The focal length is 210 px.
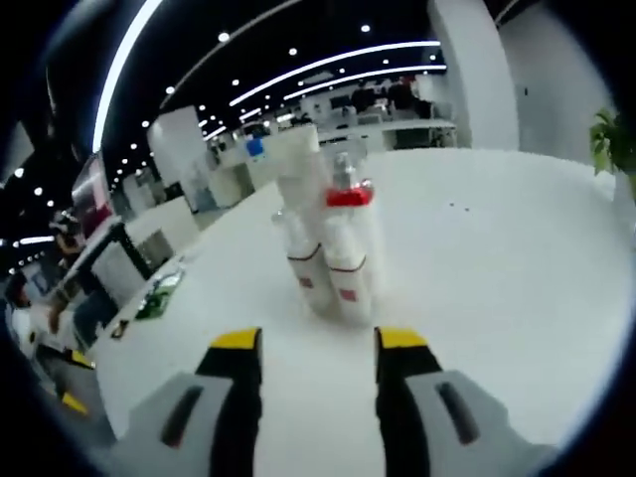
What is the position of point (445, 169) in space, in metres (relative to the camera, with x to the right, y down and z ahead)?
(0.371, -0.197, 0.502)

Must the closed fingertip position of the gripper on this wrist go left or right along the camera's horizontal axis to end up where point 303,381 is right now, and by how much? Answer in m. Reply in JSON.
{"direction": "left", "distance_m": 0.025}

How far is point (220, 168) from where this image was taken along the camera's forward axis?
3.215 metres

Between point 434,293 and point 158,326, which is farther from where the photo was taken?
point 158,326

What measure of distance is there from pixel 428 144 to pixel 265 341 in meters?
3.031

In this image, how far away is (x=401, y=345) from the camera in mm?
78

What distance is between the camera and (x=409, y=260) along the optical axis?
25.4 centimetres

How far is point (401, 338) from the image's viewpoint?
8.2 centimetres

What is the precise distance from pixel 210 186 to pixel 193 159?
1141 mm

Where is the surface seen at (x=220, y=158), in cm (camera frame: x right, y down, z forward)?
(-180.7, -144.6, 334.2)

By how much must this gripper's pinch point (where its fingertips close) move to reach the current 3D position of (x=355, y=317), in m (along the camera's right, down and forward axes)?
(0.024, 0.022, 0.061)

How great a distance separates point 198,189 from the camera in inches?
145.55

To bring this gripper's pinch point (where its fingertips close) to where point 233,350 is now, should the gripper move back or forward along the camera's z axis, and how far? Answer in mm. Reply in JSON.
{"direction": "back", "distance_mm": 54}

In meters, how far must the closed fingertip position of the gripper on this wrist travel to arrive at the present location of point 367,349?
0.075

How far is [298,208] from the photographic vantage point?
18.6cm

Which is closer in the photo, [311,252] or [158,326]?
[311,252]

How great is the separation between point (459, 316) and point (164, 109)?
534.3cm

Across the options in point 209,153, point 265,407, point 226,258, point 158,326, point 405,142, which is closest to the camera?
point 265,407

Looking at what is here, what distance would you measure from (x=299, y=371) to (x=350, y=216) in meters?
0.151

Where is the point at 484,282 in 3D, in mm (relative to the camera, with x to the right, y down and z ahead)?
(192, 53, 180)

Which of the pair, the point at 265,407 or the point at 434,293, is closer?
the point at 265,407

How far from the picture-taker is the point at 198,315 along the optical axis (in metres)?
0.270

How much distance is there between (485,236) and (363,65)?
589.9 centimetres

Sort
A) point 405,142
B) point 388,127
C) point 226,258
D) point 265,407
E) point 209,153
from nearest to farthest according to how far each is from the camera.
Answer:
point 265,407
point 226,258
point 388,127
point 405,142
point 209,153

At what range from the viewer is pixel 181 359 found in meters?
0.198

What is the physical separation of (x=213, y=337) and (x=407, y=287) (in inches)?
9.97

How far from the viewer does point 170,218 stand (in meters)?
1.597
